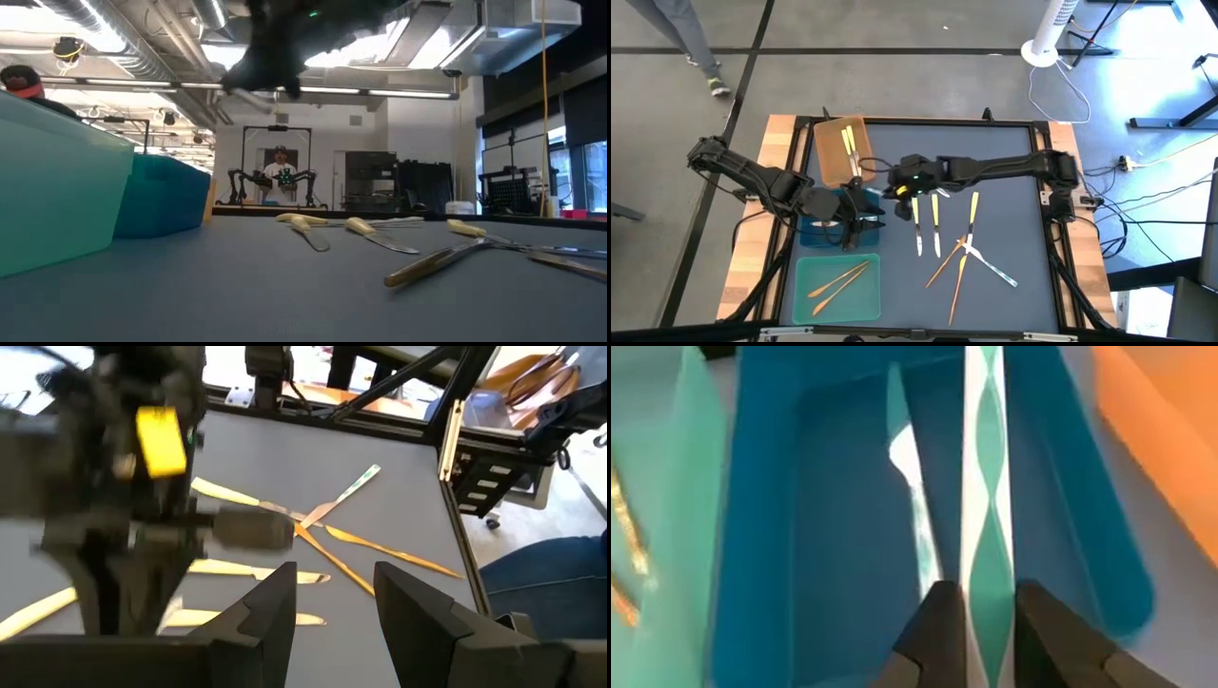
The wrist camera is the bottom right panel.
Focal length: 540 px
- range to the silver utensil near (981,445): 103 mm
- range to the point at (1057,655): 74 mm
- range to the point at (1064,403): 285 mm
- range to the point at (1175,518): 294 mm
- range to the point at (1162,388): 340 mm
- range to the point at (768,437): 340 mm
